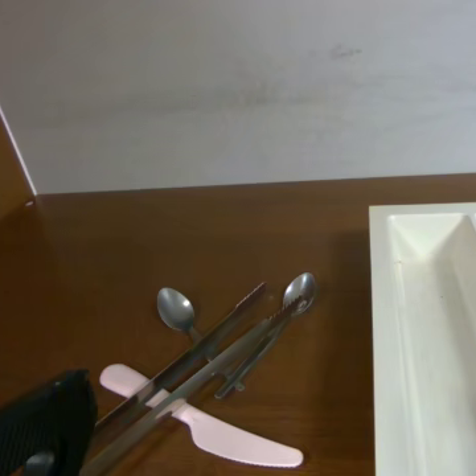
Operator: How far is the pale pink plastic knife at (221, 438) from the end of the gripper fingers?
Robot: 207 millimetres
